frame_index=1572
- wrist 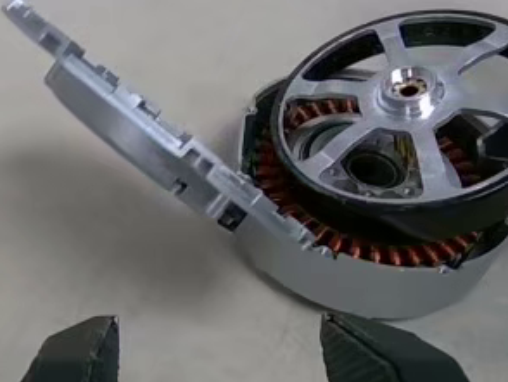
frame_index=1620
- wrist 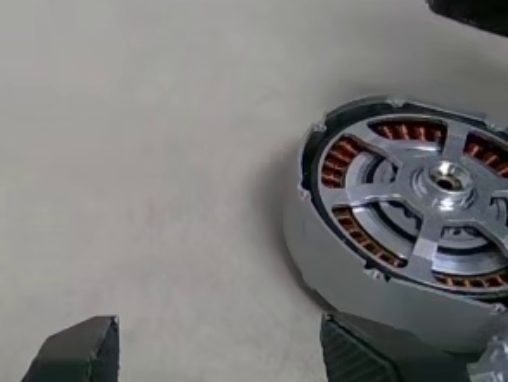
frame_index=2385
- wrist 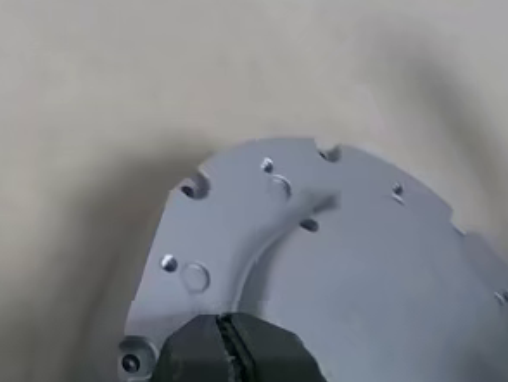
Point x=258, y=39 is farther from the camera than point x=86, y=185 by 2.3 inches.
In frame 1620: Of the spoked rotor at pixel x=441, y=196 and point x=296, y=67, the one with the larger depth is point x=296, y=67.
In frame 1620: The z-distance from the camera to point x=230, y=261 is 8.2 inches.
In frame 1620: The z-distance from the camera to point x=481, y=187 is 8.6 inches.
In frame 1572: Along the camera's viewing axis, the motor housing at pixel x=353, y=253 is 7.0 inches out.
